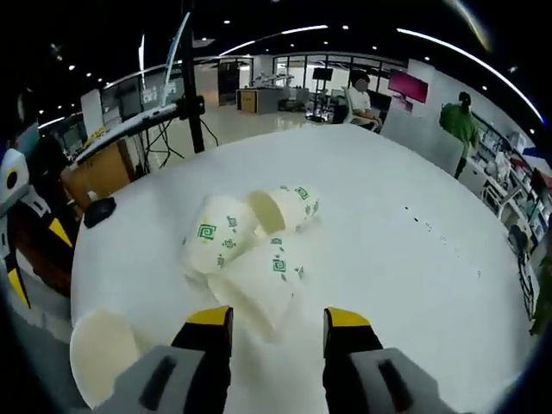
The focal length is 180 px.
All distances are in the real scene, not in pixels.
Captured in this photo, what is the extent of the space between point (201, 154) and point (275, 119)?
3.694m

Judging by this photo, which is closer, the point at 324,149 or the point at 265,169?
the point at 265,169

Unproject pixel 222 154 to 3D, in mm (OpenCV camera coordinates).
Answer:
(-144, -177, 440)

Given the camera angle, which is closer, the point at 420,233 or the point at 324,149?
the point at 420,233

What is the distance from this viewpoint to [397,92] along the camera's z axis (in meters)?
1.571

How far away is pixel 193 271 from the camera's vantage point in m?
0.156

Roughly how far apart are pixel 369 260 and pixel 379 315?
0.257 ft

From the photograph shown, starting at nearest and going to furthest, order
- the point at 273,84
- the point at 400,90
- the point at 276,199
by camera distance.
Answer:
1. the point at 276,199
2. the point at 400,90
3. the point at 273,84

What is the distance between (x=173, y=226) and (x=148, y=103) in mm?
5816

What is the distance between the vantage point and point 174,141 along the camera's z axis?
262.9cm

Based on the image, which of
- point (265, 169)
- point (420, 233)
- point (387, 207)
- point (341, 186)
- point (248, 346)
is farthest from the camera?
point (265, 169)

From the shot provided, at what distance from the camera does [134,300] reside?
0.508 feet

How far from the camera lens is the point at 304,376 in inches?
4.64

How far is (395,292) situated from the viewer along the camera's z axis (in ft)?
0.582

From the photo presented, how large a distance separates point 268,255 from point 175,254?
14.7cm

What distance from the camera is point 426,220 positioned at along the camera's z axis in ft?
0.919

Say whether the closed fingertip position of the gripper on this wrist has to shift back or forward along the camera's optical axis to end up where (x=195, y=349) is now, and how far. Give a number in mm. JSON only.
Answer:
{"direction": "back", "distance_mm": 68}

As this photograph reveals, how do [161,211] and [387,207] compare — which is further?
[387,207]

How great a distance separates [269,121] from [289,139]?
3345 mm

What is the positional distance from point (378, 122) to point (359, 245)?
1921 millimetres

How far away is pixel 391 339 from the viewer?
136 mm

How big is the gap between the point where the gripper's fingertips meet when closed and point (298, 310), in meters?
0.056

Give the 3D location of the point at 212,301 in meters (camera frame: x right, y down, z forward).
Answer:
(-0.068, 0.085, 0.171)

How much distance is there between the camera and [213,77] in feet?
12.817

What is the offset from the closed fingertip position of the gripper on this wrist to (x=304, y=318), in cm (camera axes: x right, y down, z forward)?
(1.7, 4.2, 3.5)

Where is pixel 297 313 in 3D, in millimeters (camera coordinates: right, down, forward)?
(21, 93, 167)

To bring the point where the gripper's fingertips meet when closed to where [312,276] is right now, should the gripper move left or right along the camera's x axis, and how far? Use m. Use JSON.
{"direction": "right", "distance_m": 0.030}
